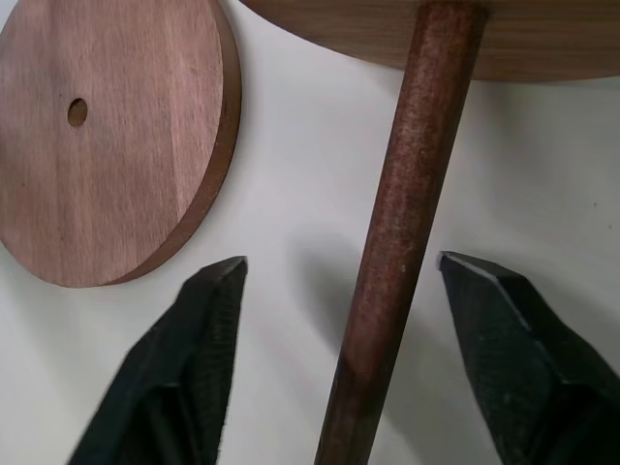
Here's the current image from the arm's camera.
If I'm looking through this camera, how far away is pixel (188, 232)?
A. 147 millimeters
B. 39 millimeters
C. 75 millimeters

A

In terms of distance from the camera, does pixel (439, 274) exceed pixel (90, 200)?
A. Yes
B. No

B

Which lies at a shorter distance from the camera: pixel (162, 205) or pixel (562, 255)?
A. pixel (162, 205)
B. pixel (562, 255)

B

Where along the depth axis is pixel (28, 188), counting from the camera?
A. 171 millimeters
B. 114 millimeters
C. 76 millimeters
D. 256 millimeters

A

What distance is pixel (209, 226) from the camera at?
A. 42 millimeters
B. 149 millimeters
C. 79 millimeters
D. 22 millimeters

B

